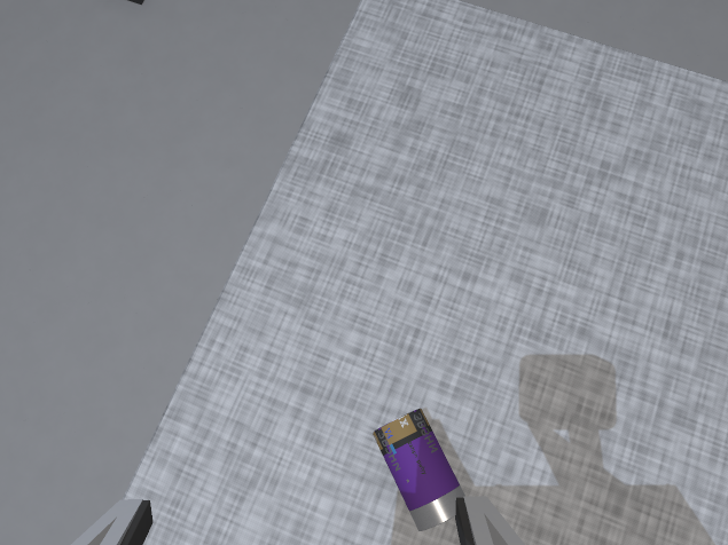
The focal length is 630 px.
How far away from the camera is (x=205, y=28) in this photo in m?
1.608

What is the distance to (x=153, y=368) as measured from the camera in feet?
4.454

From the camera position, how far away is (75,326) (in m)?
1.389

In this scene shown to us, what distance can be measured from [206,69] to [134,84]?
0.182m

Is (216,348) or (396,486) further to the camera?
(216,348)

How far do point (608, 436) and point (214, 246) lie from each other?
1.165 metres

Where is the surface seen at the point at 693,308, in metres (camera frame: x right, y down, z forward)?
(0.213, 0.023, 0.411)

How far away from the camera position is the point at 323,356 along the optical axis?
0.408 m

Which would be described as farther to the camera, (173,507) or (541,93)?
(541,93)

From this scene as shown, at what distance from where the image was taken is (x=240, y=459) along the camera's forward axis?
391 mm

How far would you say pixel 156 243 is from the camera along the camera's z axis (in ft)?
4.728

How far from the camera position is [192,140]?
4.972 feet

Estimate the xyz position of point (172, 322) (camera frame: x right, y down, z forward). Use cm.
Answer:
(-42.1, 11.0, 138.6)

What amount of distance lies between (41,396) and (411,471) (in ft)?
4.039

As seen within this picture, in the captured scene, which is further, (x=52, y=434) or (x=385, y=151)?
(x=52, y=434)

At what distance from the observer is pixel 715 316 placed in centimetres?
40.9

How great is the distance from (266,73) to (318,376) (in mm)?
1304

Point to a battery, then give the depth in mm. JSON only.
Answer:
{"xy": [420, 468], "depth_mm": 355}
